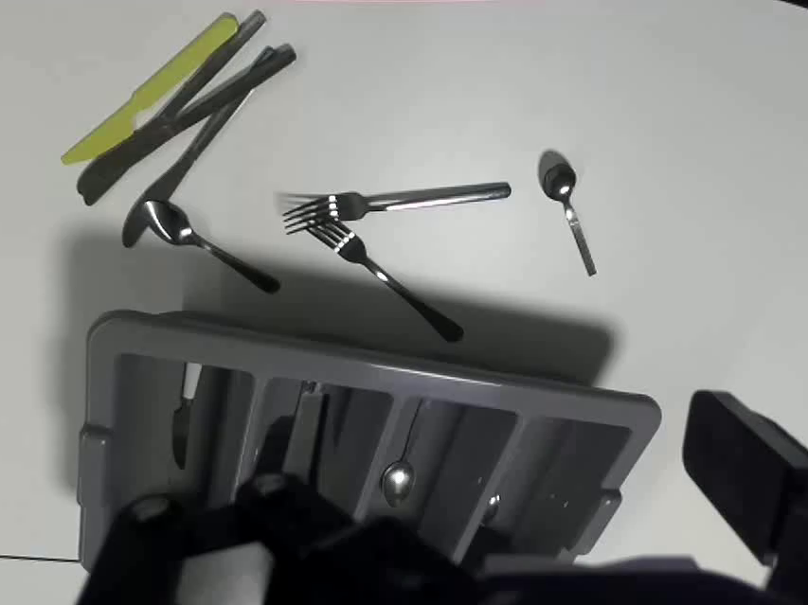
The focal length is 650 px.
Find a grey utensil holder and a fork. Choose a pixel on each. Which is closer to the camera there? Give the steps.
Grey utensil holder: pixel (417, 415), depth: about 70.7 cm
Fork: pixel (329, 230), depth: about 58.7 cm
Comparison: 58.7 < 70.7
Closer: fork
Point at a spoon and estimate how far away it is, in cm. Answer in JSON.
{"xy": [560, 176], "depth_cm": 56.6}
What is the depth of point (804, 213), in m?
0.634
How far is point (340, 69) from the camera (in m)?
0.514
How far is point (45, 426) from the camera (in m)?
0.672
